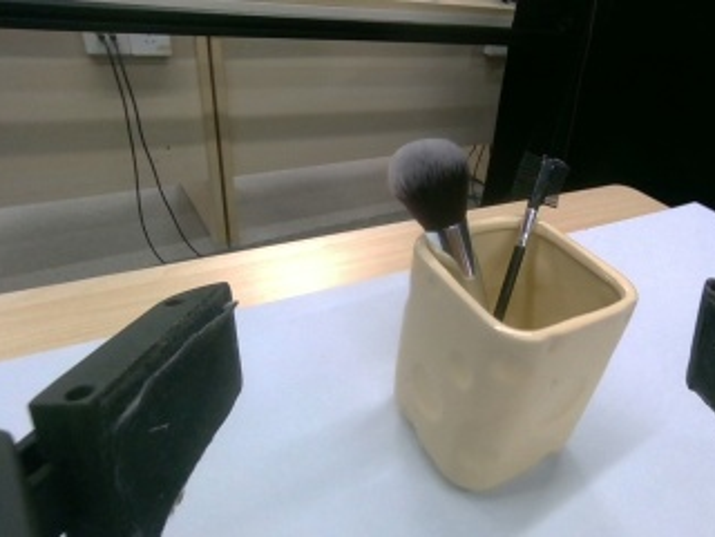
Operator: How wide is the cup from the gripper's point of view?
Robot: around 9.9 cm
